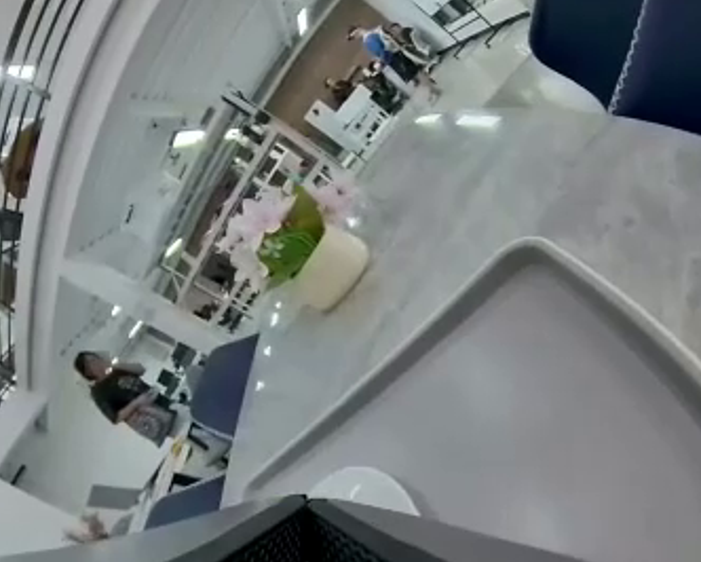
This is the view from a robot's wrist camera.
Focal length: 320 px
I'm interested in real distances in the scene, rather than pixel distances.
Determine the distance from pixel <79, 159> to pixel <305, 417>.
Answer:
298 cm.
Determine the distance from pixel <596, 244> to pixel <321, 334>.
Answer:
37 cm.
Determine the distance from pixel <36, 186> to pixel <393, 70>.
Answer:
517 cm.
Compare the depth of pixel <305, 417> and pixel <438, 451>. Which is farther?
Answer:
Pixel <305, 417>.
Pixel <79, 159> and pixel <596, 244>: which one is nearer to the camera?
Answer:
Pixel <596, 244>.
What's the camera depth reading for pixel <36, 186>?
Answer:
198 cm.
